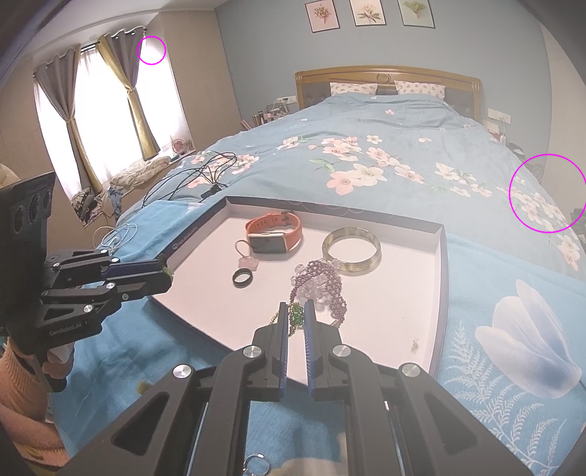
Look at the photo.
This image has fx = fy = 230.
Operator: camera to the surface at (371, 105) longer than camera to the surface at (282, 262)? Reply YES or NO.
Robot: YES
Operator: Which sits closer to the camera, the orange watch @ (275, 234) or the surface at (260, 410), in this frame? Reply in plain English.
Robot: The surface at (260, 410) is closer to the camera.
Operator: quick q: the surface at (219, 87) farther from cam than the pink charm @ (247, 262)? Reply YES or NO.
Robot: YES
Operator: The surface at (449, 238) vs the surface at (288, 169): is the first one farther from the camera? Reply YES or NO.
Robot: NO
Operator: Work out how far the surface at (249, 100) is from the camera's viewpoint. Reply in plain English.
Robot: The camera is 2296 mm from the surface at (249, 100).
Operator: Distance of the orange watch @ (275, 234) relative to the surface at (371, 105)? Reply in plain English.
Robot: approx 1677 mm
